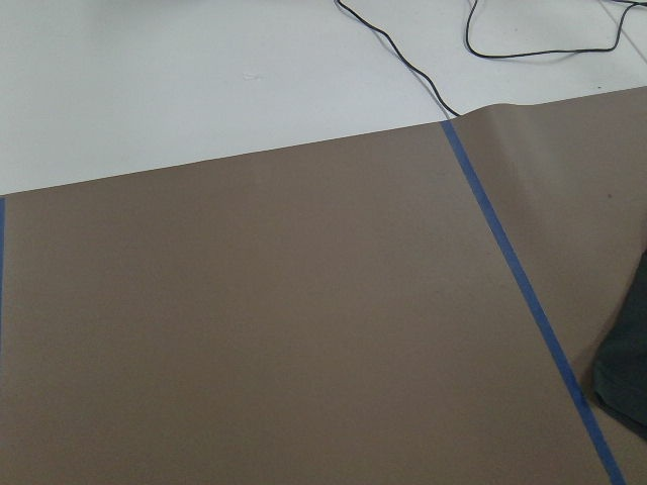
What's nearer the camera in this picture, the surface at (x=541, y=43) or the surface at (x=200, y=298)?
surface at (x=200, y=298)
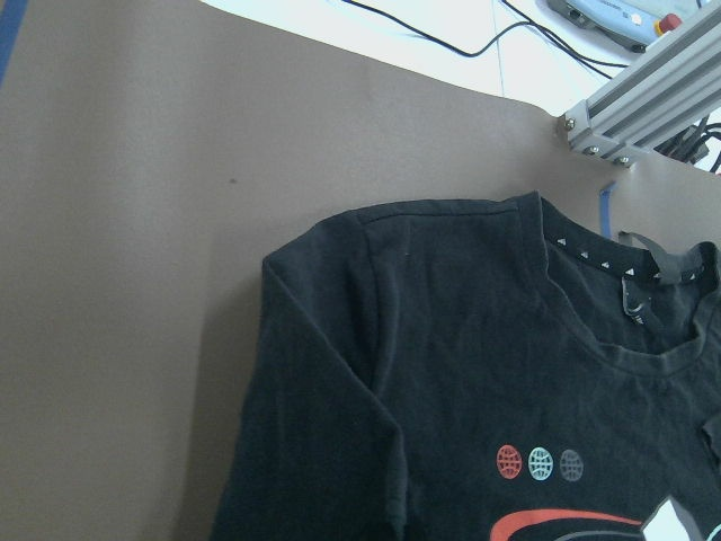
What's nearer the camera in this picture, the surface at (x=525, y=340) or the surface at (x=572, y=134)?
surface at (x=525, y=340)
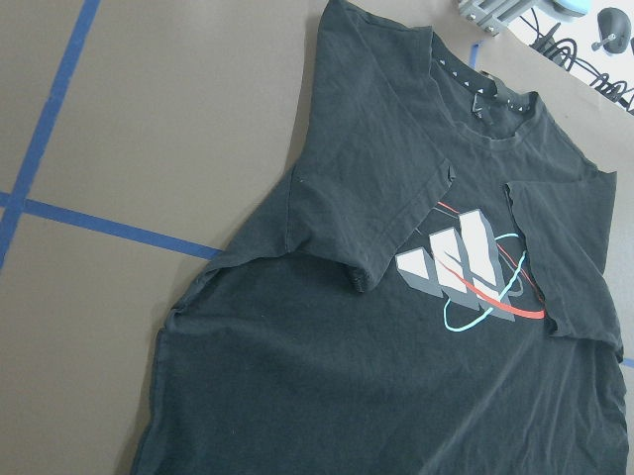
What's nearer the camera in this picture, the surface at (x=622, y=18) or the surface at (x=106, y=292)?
surface at (x=106, y=292)
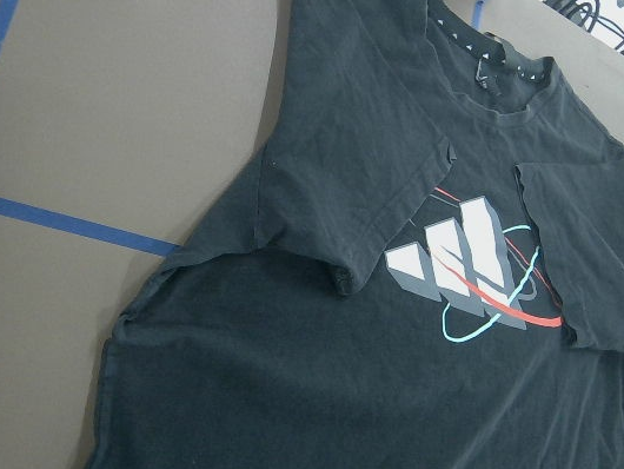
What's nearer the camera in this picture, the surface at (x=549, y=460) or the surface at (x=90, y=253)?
surface at (x=90, y=253)
